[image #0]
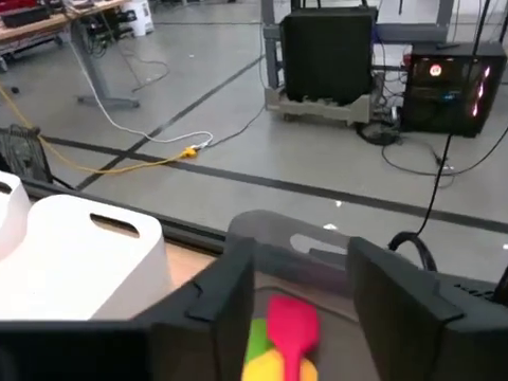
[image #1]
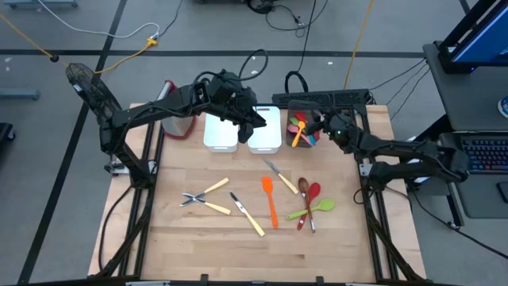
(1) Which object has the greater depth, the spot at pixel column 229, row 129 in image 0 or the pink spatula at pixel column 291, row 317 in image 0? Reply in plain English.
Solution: The spot at pixel column 229, row 129 in image 0 is further.
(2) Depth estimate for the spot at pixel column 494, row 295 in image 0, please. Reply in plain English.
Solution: I'd estimate 1 foot.
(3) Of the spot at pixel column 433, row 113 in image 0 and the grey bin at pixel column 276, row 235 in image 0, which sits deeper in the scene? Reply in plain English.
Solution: Farther: the spot at pixel column 433, row 113 in image 0
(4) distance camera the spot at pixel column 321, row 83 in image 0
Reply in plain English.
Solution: Close to 8 feet.
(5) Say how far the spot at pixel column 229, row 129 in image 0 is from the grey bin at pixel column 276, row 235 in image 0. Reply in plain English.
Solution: My estimate is 8 feet.
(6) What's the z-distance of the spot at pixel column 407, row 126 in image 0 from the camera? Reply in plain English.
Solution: About 7 feet.
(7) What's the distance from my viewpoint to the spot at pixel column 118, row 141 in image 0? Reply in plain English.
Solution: 8 feet or so.
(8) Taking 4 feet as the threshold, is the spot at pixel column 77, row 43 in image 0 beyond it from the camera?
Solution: yep
